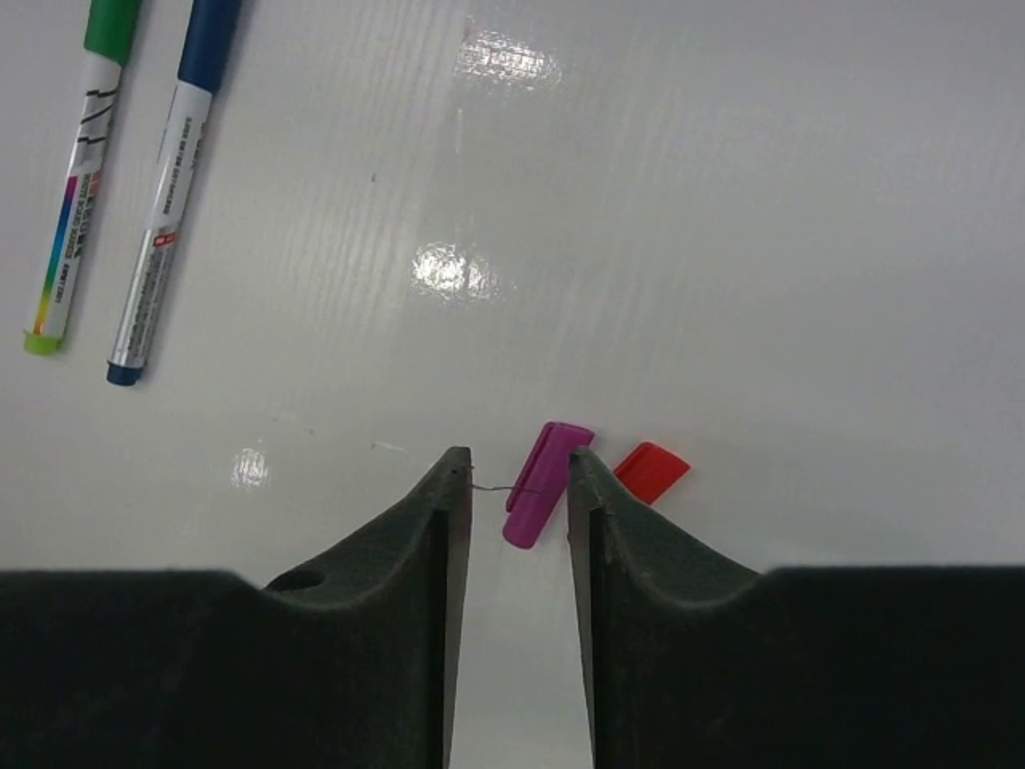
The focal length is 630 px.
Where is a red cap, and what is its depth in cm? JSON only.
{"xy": [652, 468], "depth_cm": 18.3}
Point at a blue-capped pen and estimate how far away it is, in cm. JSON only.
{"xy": [200, 68], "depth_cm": 19.0}
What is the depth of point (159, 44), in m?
0.199
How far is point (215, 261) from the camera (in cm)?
20.6
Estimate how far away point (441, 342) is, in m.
0.196
